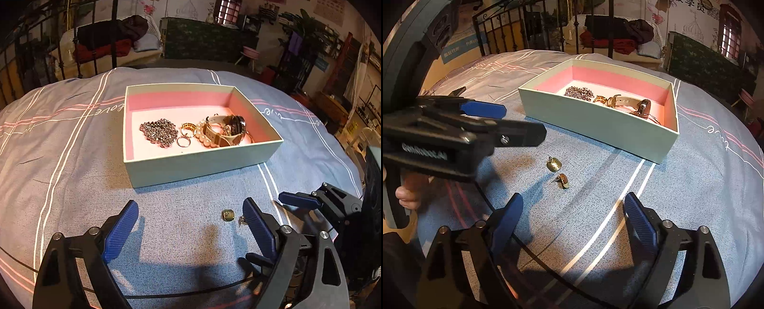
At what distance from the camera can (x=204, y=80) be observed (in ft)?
1.202

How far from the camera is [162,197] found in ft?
0.500

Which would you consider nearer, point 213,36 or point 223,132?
point 223,132

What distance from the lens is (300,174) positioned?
0.199 metres

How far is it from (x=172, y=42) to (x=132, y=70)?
2089 millimetres

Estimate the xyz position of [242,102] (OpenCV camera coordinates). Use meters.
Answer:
(0.094, -0.096, 0.248)

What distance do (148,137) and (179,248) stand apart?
0.478 feet

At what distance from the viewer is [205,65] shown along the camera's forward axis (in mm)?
2020

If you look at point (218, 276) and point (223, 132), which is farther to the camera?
point (223, 132)

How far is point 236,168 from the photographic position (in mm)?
194

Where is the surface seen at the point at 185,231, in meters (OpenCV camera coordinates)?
(-0.005, 0.075, 0.131)

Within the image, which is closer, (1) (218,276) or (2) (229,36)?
(1) (218,276)

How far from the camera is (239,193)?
6.69 inches

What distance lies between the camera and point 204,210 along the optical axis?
148 mm

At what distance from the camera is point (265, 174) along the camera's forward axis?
7.74 inches

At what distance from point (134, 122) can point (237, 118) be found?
15.7cm

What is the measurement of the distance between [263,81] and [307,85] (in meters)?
0.969

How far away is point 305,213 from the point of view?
15.6cm

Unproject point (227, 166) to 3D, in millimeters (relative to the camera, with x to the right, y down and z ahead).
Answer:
(46, 15, 180)

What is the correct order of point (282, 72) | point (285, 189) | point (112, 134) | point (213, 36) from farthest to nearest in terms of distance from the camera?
point (213, 36) > point (282, 72) > point (112, 134) > point (285, 189)

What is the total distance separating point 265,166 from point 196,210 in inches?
5.19

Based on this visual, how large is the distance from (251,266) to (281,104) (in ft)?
1.385

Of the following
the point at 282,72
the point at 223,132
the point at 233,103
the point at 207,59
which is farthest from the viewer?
the point at 207,59
